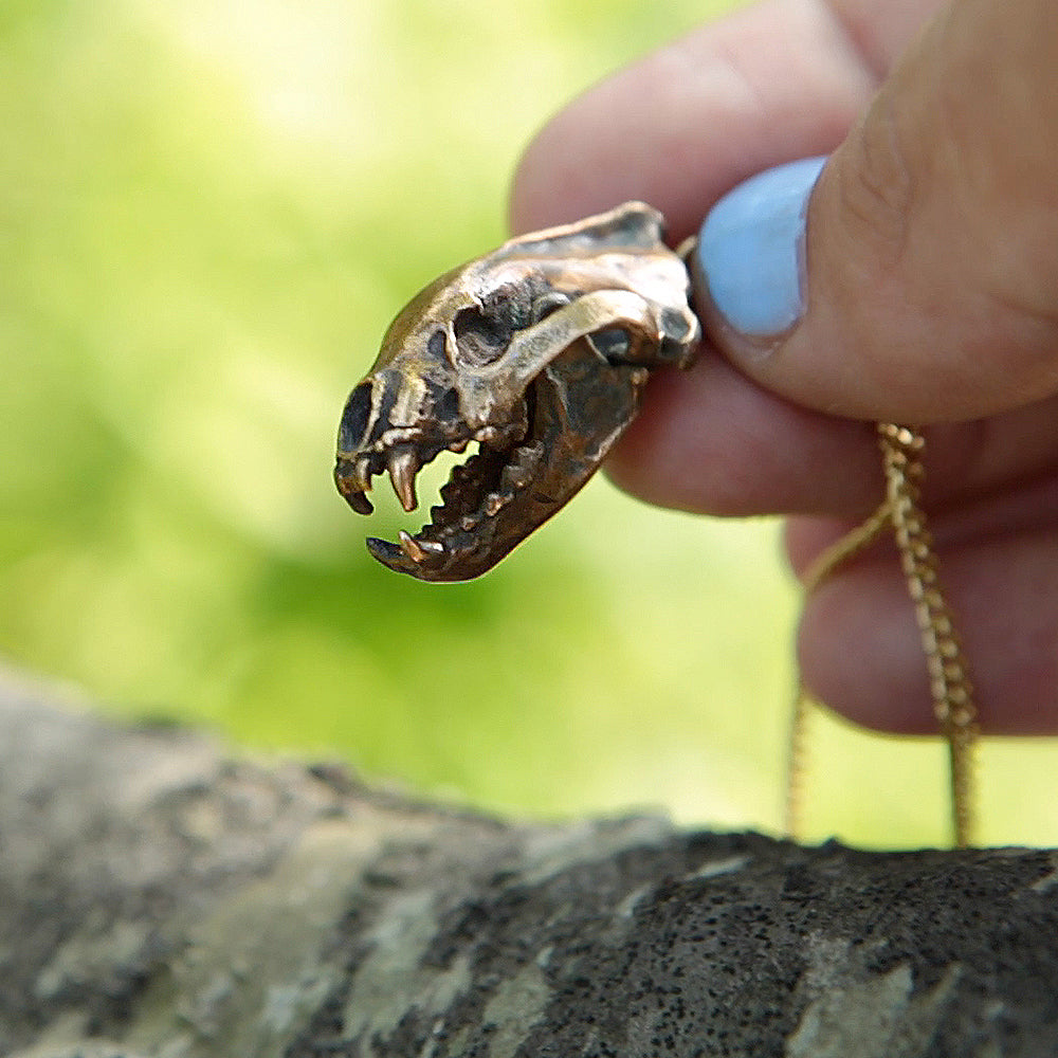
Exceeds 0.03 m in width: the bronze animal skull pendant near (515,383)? no
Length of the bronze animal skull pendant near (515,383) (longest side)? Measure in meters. approx. 0.031 m
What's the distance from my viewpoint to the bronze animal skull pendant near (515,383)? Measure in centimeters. approx. 13.8 cm
